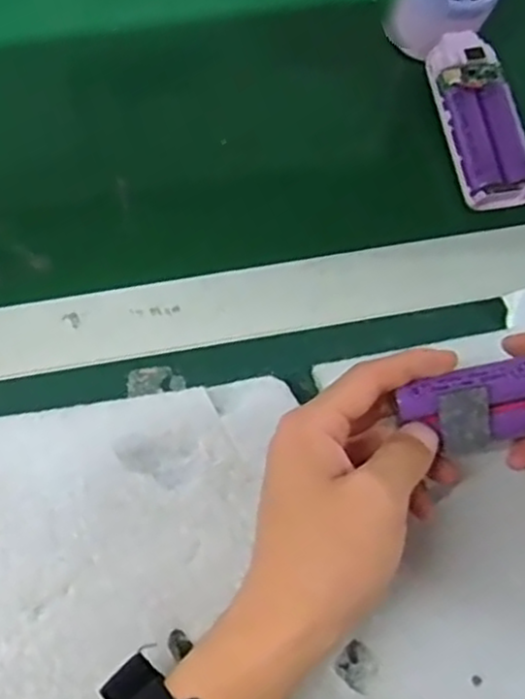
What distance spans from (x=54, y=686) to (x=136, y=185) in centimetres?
33.7

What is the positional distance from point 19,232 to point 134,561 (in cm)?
31.0

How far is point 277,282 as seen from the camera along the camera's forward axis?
1.306 ft

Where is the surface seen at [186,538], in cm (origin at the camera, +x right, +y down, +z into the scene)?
(-3.6, 8.7, 34.1)

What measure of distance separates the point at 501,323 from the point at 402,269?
2.29 inches

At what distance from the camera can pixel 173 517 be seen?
1.125 ft

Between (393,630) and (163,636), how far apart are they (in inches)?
4.01

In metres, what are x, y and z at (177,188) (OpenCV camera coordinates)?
(-0.061, -0.116, 0.510)

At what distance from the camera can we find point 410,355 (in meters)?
0.319

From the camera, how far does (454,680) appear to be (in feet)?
1.097

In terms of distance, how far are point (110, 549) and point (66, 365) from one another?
0.098m

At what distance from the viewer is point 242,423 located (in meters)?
0.360

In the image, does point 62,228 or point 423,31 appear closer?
point 423,31

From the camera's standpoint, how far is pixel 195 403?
360 millimetres

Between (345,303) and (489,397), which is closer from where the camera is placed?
(489,397)

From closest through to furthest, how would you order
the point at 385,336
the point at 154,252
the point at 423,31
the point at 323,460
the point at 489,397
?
1. the point at 323,460
2. the point at 489,397
3. the point at 385,336
4. the point at 423,31
5. the point at 154,252

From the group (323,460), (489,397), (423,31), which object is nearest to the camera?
(323,460)

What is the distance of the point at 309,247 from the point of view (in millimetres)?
477

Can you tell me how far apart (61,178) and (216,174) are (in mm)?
128

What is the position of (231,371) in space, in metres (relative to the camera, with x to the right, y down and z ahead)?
(-0.017, 0.011, 0.379)

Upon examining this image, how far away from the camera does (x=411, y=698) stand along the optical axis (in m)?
0.329

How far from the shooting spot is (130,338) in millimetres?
381

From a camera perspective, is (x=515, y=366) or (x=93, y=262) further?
(x=93, y=262)
